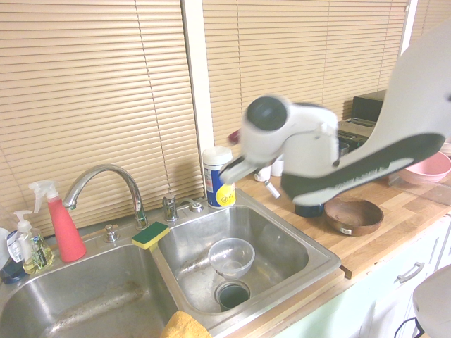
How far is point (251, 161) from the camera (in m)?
0.588
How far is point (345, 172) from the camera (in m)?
0.412
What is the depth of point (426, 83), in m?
0.313
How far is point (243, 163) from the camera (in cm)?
62.4
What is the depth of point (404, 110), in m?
0.336
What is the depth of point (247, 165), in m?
0.624
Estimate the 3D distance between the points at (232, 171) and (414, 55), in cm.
38.4
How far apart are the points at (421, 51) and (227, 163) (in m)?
0.397
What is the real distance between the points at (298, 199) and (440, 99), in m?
0.260
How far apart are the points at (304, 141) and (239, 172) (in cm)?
18.6
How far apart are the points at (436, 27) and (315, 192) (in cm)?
26.7
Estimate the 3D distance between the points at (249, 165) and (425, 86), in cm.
36.6
